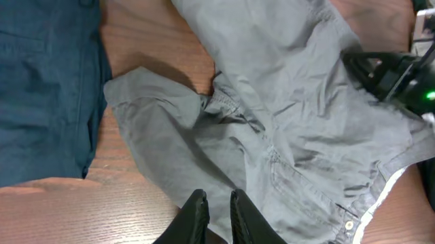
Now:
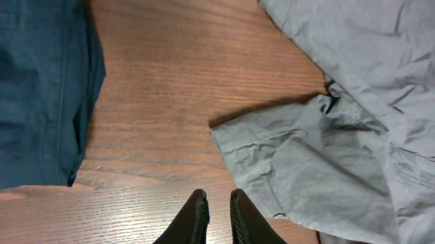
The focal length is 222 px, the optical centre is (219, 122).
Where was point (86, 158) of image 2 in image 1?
[96, 157]
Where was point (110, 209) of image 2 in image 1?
[115, 203]
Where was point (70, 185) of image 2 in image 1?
[83, 178]
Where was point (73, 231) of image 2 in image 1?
[83, 222]
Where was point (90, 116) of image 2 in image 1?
[100, 122]
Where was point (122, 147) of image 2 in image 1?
[126, 148]
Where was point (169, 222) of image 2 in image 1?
[168, 216]
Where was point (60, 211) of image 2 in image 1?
[73, 204]
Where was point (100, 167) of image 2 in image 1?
[107, 165]
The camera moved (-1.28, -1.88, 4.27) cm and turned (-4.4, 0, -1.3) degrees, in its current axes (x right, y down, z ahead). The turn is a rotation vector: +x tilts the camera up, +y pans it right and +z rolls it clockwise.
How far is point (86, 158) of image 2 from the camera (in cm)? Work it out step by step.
In image 1: (96, 157)
Lens distortion: small
With the camera's turn undone = (96, 157) rotated by (4.4, 0, 1.3) degrees = (96, 137)
Disparity in y = 137 − 158 = -21 px
Pixels from centre = 137 − 122 = 15 px
Depth = (focal length × move down − pixels from centre × move ahead) ÷ disparity = (222 × (-1.88) − 15 × 4.27) ÷ (-21) = (-417.36 − 64.05) ÷ (-21) = -481.41 ÷ (-21) = 22.9 cm
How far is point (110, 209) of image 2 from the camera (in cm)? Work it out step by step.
In image 1: (115, 203)
Lens distortion: small
With the camera's turn undone = (115, 203) rotated by (4.4, 0, 1.3) degrees = (116, 182)
Disparity in y = 182 − 209 = -27 px
Pixels from centre = 182 − 122 = 60 px
Depth = (focal length × move down − pixels from centre × move ahead) ÷ disparity = (222 × (-1.88) − 60 × 4.27) ÷ (-27) = (-417.36 − 256.2) ÷ (-27) = -673.56 ÷ (-27) = 24.9 cm
